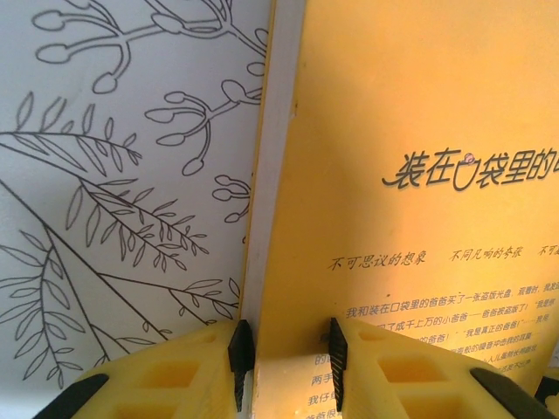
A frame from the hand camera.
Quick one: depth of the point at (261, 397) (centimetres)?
9.5 cm.
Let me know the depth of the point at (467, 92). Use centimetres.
8.3 cm.
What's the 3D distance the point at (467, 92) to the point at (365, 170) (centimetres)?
3.2 cm.
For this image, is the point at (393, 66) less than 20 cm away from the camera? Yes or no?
Yes.
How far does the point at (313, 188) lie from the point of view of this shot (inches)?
3.1 in.
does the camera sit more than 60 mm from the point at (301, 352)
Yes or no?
Yes.
